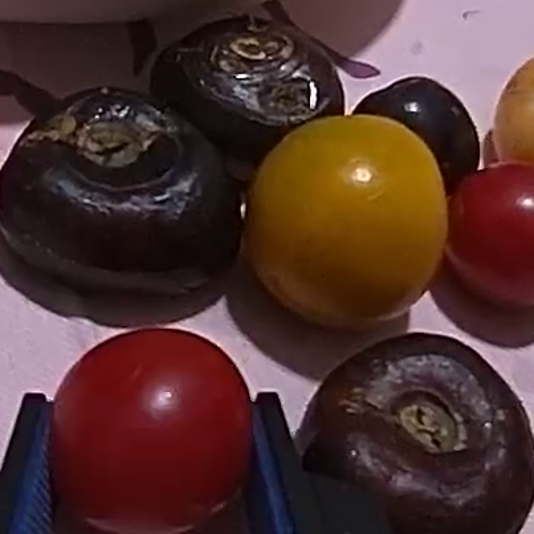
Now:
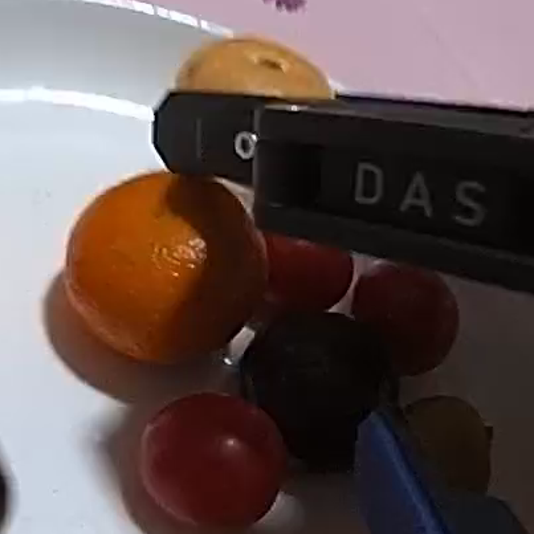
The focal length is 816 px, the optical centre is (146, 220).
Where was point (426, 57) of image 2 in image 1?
out of view
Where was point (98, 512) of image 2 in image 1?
out of view
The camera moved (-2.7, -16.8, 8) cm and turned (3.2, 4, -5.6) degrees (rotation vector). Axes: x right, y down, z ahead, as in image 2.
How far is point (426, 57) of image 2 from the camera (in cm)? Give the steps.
Same point in image 1: out of view, so can't triangulate
Depth ≈ 35.3 cm
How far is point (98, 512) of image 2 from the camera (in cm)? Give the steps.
Same point in image 1: out of view, so can't triangulate
Depth ≈ 17.0 cm
